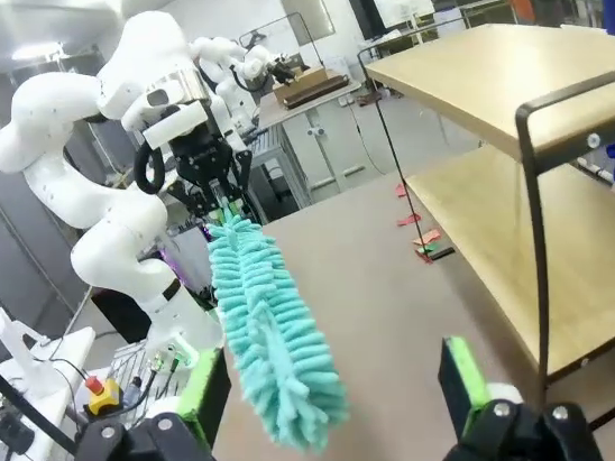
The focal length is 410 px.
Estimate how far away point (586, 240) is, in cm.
34.1
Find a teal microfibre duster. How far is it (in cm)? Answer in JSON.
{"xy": [290, 381], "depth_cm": 24.4}
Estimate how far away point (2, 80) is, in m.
3.42
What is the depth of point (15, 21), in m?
2.94
